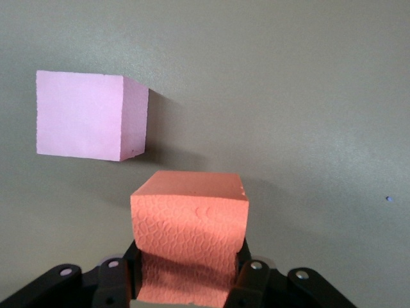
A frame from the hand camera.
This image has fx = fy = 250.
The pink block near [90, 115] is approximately 5.8 cm in width.
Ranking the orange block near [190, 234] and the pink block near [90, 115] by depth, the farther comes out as the pink block.
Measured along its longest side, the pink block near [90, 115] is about 8.3 cm.
